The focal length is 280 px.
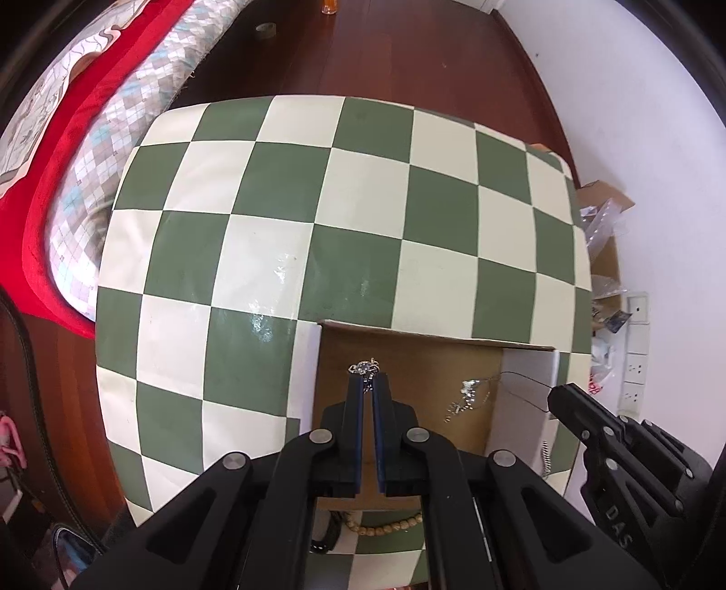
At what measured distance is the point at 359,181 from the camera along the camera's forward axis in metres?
0.230

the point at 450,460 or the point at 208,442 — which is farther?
the point at 208,442

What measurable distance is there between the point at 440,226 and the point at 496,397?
0.170 metres

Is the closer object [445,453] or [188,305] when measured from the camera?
[445,453]

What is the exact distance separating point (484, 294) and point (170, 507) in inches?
10.36

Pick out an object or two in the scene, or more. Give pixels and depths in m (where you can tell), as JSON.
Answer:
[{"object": "cardboard box", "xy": [409, 354], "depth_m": 0.226}, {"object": "thin dark cord", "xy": [523, 374]}, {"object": "checkered table", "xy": [272, 204], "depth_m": 0.216}, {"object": "sparkly pendant", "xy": [468, 390], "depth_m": 0.233}, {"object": "silver trinket", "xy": [365, 366], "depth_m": 0.133}]

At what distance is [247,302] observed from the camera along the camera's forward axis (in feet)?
0.686

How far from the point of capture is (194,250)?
0.203m

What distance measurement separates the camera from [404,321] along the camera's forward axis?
22.9 cm

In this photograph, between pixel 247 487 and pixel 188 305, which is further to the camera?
pixel 188 305

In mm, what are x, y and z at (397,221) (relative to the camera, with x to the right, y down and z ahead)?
(28, -75, 233)

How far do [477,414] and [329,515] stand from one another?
16.9 centimetres

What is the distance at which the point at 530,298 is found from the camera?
252 millimetres

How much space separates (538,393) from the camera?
18.3cm

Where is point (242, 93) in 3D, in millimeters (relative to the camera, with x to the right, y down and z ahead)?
(-402, -707, 649)

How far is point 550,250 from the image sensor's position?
26.1cm

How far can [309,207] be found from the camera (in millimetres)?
221

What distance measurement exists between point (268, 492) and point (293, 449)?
0.020 metres
